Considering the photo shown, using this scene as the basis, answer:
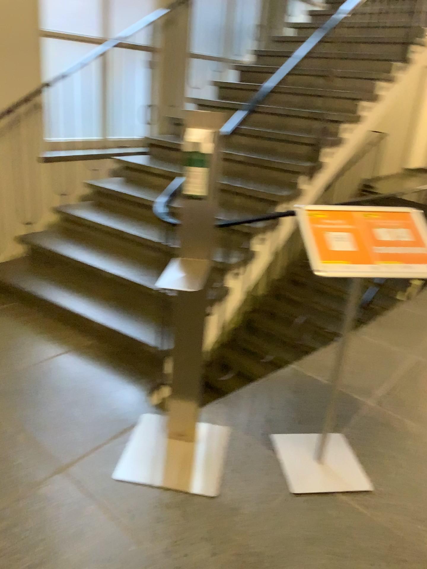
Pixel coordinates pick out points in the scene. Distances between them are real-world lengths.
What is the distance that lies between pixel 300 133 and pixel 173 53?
1667mm

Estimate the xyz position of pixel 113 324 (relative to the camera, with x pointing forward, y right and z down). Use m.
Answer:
(2.61, -0.55, 0.26)

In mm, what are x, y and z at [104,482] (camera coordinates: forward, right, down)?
(1788, -410, 775)

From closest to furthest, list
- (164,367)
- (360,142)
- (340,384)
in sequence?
(164,367) < (340,384) < (360,142)

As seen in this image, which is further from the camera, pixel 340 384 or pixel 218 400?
pixel 340 384

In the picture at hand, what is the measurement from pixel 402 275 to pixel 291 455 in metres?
0.93

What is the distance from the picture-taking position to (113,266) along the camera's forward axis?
2.92 meters

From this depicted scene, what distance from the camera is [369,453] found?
6.74 feet

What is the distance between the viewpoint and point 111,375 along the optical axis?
2455 mm

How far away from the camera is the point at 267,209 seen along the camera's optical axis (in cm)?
328

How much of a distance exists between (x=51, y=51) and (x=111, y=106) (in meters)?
0.60

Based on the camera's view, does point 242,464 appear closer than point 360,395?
Yes

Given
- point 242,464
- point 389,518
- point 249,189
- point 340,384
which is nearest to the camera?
point 389,518

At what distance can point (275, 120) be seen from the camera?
159 inches

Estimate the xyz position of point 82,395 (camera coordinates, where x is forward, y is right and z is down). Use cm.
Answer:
(227, -63, 57)

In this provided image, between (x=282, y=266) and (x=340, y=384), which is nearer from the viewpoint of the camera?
(x=282, y=266)

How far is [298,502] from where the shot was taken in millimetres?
1779

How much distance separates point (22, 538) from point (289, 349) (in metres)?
1.64

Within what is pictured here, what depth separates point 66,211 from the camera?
11.9ft

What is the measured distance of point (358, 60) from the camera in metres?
3.85

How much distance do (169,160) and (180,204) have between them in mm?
2485

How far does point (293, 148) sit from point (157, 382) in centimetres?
227

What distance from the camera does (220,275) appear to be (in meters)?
2.33
